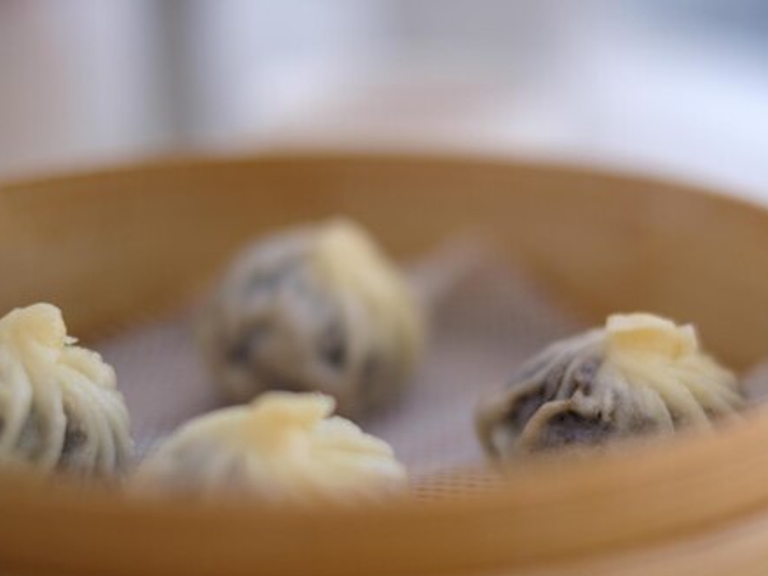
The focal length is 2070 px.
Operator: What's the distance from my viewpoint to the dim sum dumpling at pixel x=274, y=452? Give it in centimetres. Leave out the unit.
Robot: 35.4
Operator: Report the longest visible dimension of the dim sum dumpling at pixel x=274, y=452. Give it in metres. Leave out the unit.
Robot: 0.043
